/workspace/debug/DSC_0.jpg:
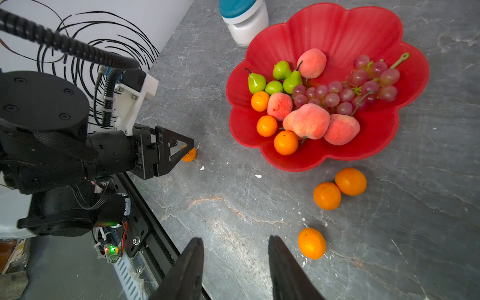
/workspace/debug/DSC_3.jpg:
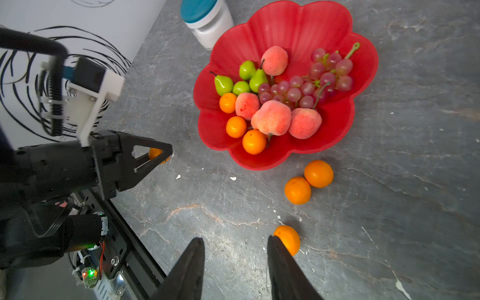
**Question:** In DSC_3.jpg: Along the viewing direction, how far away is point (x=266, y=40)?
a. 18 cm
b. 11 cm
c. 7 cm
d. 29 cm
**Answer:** d

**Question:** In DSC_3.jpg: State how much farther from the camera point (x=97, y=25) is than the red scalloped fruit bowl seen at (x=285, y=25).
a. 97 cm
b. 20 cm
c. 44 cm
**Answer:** b

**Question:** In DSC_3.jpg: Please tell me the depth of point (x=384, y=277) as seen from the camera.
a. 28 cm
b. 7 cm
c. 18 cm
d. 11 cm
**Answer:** c

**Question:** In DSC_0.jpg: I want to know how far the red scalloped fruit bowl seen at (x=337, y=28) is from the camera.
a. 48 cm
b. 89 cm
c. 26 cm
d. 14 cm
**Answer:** c

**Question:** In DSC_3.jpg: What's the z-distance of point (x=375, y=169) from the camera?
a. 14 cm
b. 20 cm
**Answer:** b

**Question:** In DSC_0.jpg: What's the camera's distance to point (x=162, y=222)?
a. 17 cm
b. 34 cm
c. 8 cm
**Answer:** b

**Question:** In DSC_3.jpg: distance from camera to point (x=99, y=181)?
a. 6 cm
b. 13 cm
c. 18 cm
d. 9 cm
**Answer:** c

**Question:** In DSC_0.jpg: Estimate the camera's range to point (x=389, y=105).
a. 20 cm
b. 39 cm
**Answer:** a

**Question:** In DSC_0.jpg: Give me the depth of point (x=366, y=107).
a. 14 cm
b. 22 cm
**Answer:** b

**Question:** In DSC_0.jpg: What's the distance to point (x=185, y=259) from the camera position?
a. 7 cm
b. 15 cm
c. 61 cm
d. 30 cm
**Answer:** a

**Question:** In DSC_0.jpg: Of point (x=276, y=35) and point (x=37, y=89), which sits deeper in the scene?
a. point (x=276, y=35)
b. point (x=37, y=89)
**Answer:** a

